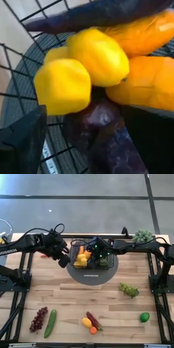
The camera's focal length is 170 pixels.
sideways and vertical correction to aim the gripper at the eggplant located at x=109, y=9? 2.5 cm to the right and 6.6 cm up, then it's aligned.
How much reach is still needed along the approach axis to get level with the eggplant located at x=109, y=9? 7.2 cm or so.
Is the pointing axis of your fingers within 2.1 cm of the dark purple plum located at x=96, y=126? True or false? false
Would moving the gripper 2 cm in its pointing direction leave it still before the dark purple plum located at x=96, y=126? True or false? true
